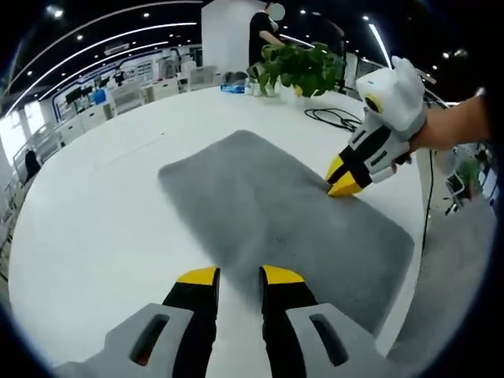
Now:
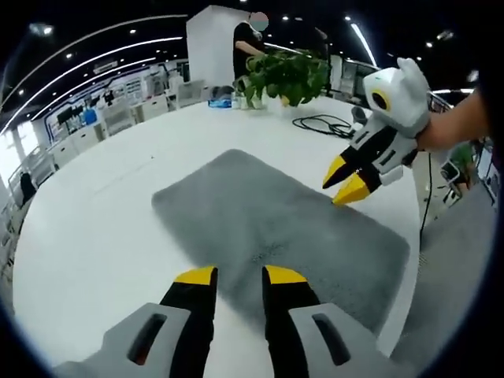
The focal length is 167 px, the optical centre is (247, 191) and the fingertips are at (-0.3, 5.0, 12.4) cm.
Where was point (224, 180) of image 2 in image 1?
[233, 159]
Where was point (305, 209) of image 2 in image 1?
[312, 194]
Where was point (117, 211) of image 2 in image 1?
[122, 184]
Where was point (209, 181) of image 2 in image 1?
[218, 160]
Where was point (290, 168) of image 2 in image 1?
[300, 154]
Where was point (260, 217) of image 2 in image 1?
[267, 199]
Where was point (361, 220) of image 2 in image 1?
[367, 210]
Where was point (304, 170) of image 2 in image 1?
[313, 158]
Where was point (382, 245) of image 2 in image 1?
[386, 237]
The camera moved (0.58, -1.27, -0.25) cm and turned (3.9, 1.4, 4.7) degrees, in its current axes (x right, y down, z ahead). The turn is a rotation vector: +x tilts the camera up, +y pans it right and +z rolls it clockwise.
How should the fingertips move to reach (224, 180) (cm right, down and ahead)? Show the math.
Match in image 1: (233, 159)
Lens distortion: small
Without the rotation = (233, 159) rotated by (-3.9, -1.4, -4.7) degrees = (227, 172)
Parallax in y = 172 - 180 = -8 px, too small to triangulate
Depth ~ 29.5 cm
Right of the camera = (x - centre x) * depth / focal length = (224 - 247) * 29.5 / 167 = -4.1 cm
Down from the camera = (y - centre y) * depth / focal length = (180 - 191) * 29.5 / 167 = -1.9 cm
From the fingertips = (right, down, depth) - fingertips = (-4.1, -1.9, 29.5) - (-0.3, 5.0, 12.4) = (-3.8, -6.9, 17.1) cm
Between the fingers? no
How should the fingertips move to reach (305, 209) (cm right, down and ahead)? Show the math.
Match in image 1: (312, 194)
Lens distortion: small
Without the rotation = (312, 194) rotated by (-3.9, -1.4, -4.7) degrees = (308, 200)
Parallax in y = 200 - 209 = -9 px, too small to triangulate
Depth ~ 23.8 cm
Right of the camera ~ 8.7 cm
Down from the camera ~ 2.6 cm
From the fingertips = (right, down, depth) - fingertips = (8.7, 2.6, 23.8) - (-0.3, 5.0, 12.4) = (9.0, -2.4, 11.4) cm
Between the fingers? no
